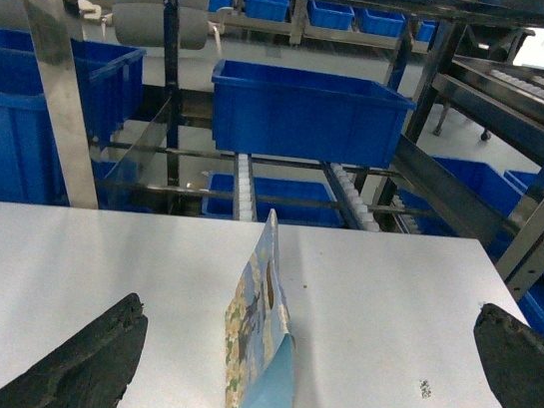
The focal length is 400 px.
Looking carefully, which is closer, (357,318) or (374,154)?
(357,318)

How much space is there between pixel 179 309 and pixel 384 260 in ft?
0.89

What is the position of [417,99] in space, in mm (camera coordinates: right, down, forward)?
(424, -305, 1168)

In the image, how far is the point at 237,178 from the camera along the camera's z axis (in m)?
0.84

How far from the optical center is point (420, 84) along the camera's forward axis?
1.17 meters

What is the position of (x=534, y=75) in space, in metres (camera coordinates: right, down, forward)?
(0.829, -0.407, 1.262)

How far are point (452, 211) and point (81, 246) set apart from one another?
0.71m

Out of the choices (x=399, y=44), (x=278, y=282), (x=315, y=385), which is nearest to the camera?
(x=278, y=282)

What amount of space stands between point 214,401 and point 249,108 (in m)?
0.68

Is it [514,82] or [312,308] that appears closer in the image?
[312,308]

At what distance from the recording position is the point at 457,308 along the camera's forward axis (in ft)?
1.57

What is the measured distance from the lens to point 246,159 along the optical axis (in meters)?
0.93

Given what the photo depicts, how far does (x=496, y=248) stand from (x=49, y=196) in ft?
2.34

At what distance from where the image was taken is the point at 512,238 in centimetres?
63.0

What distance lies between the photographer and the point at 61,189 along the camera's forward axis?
618 millimetres

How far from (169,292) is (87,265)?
0.10 metres

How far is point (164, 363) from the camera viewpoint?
372 millimetres

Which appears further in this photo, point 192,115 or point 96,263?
point 192,115

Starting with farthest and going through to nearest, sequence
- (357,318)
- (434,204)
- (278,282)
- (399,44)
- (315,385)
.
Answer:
(399,44), (434,204), (357,318), (315,385), (278,282)

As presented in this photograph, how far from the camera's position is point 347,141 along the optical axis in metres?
0.96

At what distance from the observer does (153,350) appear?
381 mm

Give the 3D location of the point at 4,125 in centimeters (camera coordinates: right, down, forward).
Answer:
(-35.4, -10.4, 53.2)

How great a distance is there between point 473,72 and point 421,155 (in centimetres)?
25.4
